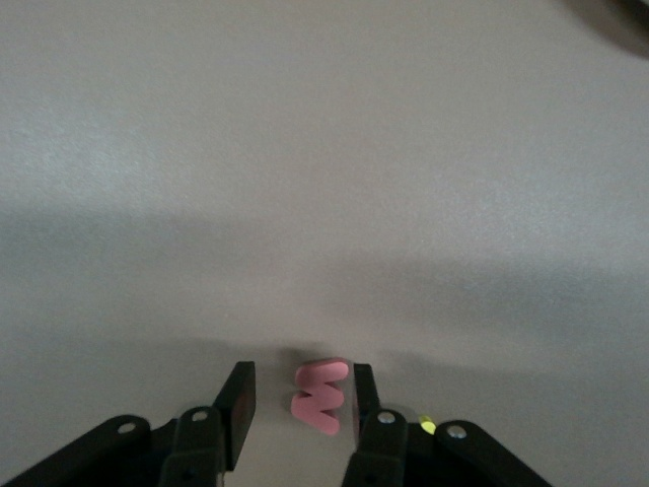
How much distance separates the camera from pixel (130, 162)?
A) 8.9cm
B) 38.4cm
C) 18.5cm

C

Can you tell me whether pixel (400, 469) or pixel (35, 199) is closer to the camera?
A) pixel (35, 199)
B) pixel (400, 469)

B

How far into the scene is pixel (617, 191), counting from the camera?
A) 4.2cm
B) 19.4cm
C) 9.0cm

B

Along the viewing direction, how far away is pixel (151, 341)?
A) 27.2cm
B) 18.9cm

B

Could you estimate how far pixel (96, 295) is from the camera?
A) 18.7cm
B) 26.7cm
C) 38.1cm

A

